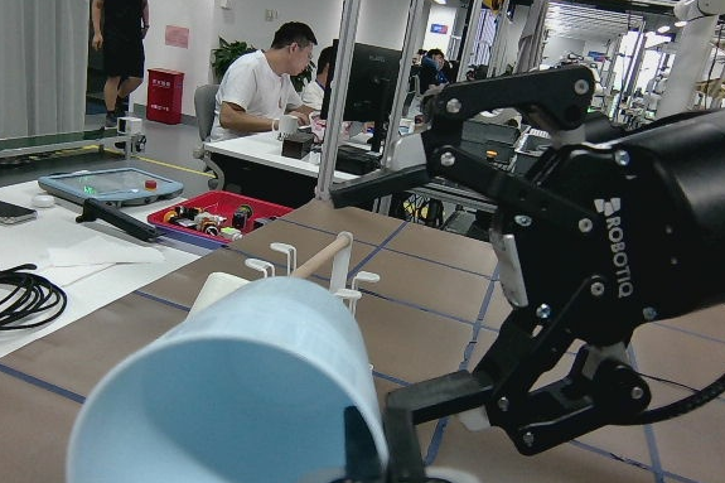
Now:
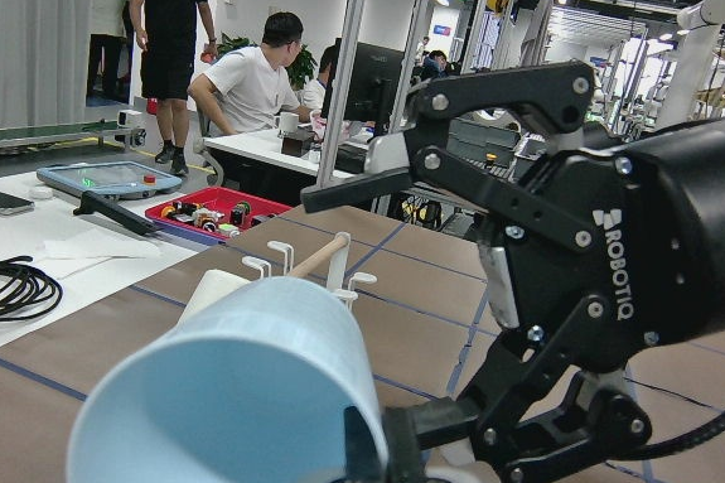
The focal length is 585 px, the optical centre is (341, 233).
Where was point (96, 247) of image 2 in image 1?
[100, 254]
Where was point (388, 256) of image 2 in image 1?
[391, 255]
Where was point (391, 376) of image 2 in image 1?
[394, 374]
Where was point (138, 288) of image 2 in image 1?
[142, 293]
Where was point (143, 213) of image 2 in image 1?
[145, 219]
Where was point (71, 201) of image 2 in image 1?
[73, 208]
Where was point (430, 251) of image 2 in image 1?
[433, 249]
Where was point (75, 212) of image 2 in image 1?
[77, 219]
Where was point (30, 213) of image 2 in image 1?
[33, 222]
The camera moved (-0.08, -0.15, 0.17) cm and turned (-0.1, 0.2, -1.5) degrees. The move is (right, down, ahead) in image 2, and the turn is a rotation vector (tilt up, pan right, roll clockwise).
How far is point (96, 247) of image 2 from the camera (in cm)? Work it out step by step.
In image 1: (100, 254)
Lens distortion: small
Without the rotation = (100, 254) rotated by (0.1, -0.2, 1.5) degrees = (97, 247)
Parallax in x = 97 - 96 = 1 px, too small to triangulate
Depth by eye: about 113.6 cm
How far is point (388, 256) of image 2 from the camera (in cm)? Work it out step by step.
In image 1: (391, 255)
Lens distortion: small
Without the rotation = (391, 255) rotated by (0.1, -0.2, 1.5) degrees = (388, 255)
Parallax in y = 255 - 256 = -1 px, too small to triangulate
Depth by eye: about 118.3 cm
